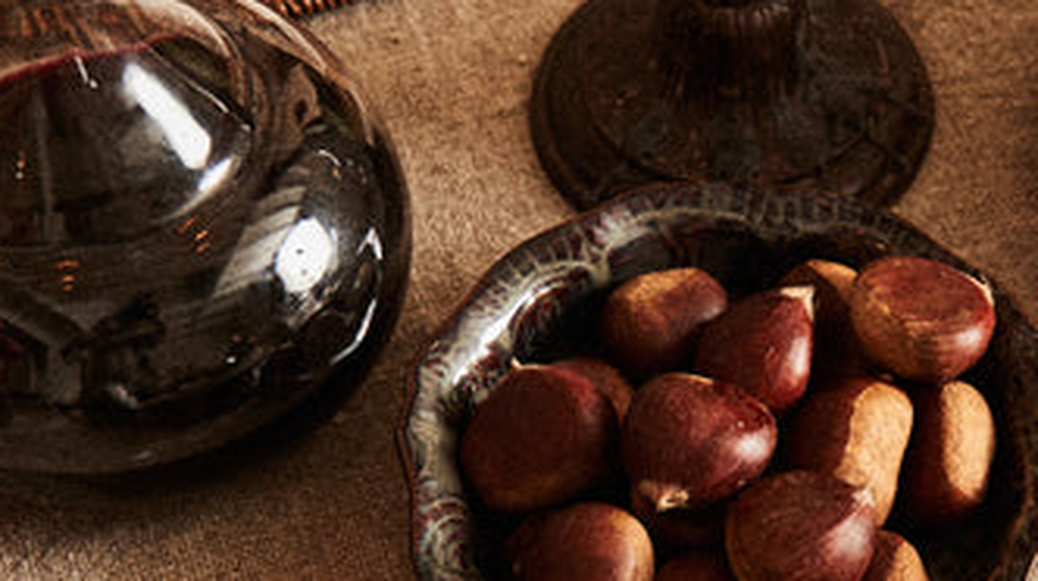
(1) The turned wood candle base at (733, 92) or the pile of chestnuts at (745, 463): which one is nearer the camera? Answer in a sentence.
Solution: I'd say the pile of chestnuts.
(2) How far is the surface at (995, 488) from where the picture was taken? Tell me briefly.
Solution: 78.3cm, roughly.
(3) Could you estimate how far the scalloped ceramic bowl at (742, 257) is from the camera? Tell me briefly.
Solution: Approximately 82.2cm.
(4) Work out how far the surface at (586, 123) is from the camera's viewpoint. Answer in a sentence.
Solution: The depth is 89.4cm.
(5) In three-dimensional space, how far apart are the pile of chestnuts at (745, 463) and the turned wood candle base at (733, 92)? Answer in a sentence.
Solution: The distance is about 16.5cm.
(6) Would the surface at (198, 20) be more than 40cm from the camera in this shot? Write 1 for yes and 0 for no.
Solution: 1
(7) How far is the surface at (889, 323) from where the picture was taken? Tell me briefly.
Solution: Roughly 77.8cm.
